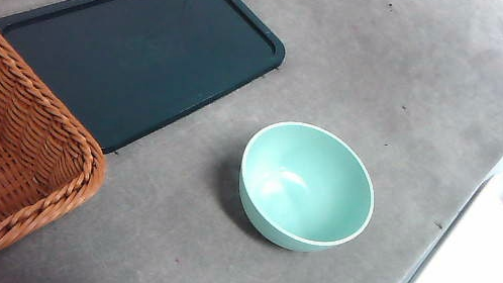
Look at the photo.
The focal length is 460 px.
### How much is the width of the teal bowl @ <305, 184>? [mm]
121 mm.

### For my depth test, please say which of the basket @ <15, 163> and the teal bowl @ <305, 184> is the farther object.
The teal bowl.

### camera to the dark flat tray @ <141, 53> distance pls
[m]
0.458 m.

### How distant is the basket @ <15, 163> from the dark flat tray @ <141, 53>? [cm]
17.2 cm.

